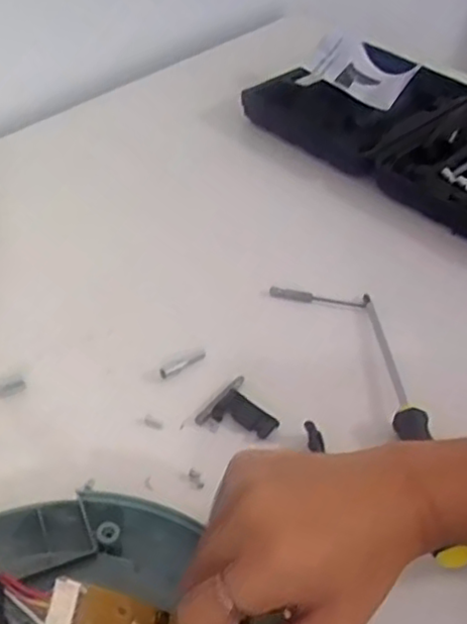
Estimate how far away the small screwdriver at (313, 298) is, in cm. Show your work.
Edges: (268, 292), (367, 302)
Real span across the view: about 7.8 cm
Apparent span = sqrt((367 - 268)^2 + (302 - 292)^2) = 100 px
Focal length: about 710 px
Distance = focal length * real span / apparent span = 710 * 7.8 / 100 = 55.4 cm
